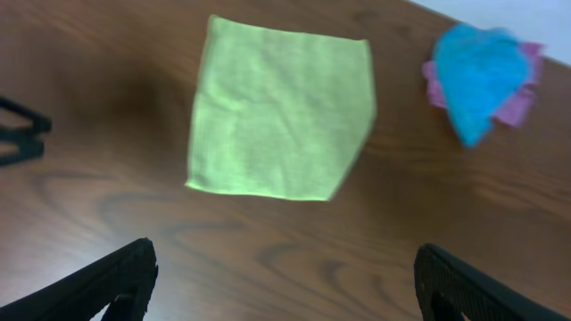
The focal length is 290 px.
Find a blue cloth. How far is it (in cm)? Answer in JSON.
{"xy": [483, 65], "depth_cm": 50.4}
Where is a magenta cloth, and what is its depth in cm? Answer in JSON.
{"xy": [510, 114], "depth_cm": 53.4}
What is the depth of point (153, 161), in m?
0.43
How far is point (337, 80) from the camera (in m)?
0.51
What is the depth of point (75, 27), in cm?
47.0
